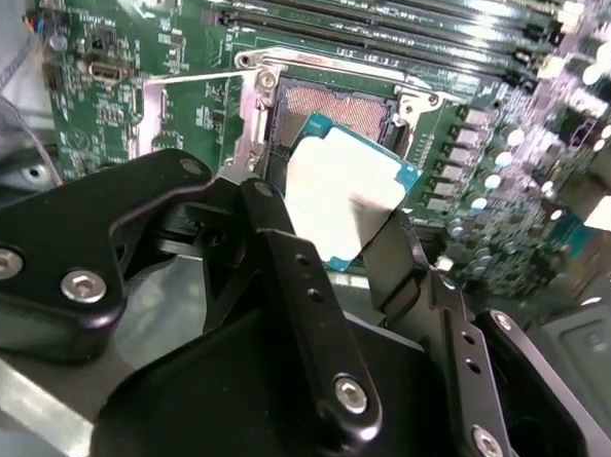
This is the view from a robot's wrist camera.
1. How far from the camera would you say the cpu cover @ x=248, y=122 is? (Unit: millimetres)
About 198 millimetres.
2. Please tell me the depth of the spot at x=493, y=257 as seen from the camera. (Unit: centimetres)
About 26 centimetres.
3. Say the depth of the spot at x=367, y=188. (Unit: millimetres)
About 148 millimetres.
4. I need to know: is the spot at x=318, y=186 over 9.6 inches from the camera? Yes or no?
No.
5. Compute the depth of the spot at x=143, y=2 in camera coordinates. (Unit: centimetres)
About 18 centimetres.
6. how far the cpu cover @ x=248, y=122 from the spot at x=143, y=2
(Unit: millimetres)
About 69 millimetres.
